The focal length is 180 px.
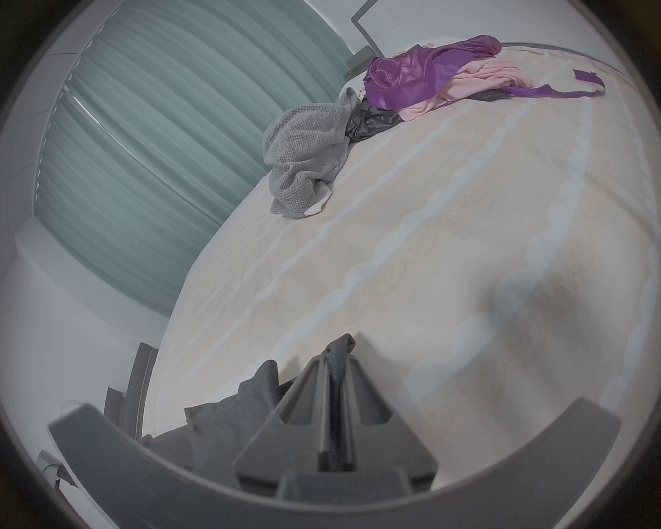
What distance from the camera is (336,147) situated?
272 mm

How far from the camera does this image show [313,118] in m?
0.246

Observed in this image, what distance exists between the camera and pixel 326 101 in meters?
1.035

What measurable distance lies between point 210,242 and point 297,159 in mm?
1057

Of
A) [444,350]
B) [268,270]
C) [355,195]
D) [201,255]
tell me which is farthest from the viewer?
[201,255]

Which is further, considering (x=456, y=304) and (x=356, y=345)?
(x=356, y=345)

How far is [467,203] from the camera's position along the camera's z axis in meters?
0.098

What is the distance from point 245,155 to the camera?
1121mm

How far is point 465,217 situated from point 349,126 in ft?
0.960

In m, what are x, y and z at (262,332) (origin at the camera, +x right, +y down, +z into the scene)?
(-0.067, 0.067, 0.163)

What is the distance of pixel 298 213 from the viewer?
0.230 m

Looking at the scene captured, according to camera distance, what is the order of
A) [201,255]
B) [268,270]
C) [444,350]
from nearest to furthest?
1. [444,350]
2. [268,270]
3. [201,255]

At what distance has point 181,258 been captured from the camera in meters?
1.414

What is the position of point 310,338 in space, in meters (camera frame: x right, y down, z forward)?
(-0.014, 0.054, 0.124)

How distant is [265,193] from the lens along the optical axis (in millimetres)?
567

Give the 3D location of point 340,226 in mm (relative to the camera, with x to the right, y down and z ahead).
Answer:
(10, -37, 175)

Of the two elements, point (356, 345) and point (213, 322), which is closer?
point (356, 345)

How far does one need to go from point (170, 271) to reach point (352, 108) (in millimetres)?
2089

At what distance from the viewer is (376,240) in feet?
0.443

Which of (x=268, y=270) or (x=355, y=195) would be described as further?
(x=268, y=270)

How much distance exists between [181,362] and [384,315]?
1.460ft

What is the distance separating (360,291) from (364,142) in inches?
11.15

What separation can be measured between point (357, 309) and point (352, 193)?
13.9 centimetres
